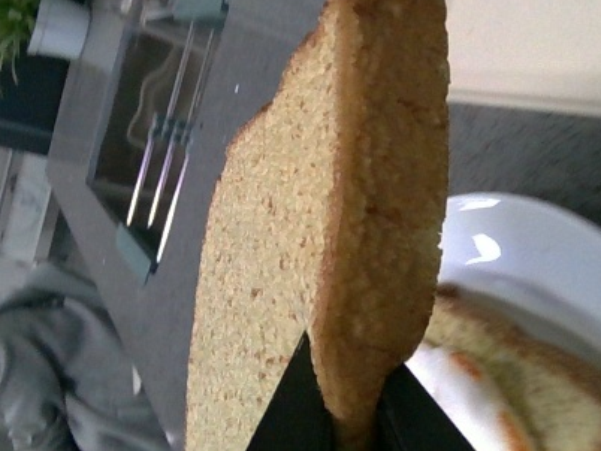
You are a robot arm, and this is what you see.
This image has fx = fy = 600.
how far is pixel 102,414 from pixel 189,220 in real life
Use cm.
73.5 cm

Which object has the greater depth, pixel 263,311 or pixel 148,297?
Pixel 148,297

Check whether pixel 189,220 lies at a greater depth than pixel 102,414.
No

